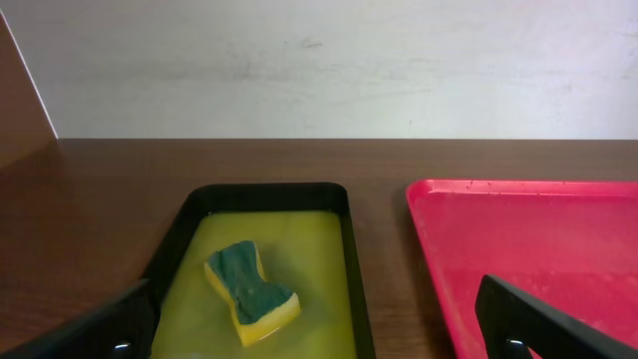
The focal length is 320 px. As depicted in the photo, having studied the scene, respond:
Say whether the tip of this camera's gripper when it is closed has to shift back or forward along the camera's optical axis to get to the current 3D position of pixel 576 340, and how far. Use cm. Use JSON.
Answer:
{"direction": "back", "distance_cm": 3.5}

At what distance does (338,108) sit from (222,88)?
0.217 metres

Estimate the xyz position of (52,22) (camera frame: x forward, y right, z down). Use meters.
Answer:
(0.552, -0.461, -0.271)

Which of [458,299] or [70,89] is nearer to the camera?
[458,299]

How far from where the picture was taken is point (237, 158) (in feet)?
1.833

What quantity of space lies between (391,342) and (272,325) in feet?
0.316

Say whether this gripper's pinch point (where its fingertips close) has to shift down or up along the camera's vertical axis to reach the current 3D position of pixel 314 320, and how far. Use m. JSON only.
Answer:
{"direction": "down", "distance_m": 0.086}

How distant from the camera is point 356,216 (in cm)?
40.5

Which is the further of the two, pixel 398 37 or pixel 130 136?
pixel 130 136

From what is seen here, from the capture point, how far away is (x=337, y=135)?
0.634 metres

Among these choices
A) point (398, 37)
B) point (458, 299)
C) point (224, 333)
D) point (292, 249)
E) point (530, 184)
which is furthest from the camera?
point (398, 37)

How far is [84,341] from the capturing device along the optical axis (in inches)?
2.61

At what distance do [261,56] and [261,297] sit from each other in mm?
437

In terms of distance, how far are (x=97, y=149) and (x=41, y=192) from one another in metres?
0.159

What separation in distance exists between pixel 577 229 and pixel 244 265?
1.248ft

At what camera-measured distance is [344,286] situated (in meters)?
0.305

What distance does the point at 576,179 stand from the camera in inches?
18.85

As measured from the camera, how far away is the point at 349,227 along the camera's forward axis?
34.1cm

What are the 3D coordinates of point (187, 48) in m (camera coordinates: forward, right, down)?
(0.563, -0.231, -0.230)

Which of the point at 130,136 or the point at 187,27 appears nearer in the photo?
the point at 187,27

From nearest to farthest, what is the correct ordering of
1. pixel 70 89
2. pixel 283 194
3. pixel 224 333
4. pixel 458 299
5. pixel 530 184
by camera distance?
1. pixel 224 333
2. pixel 458 299
3. pixel 283 194
4. pixel 530 184
5. pixel 70 89

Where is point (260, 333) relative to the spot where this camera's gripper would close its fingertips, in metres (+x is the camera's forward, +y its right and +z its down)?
(0.158, -0.046, 0.087)

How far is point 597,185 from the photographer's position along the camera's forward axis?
17.32 inches

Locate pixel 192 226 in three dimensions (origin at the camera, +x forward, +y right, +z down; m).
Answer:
(0.375, -0.147, 0.054)

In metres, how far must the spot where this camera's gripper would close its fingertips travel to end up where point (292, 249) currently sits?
0.257

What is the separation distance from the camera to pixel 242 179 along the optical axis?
19.47 inches

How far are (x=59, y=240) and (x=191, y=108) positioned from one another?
1.072 ft
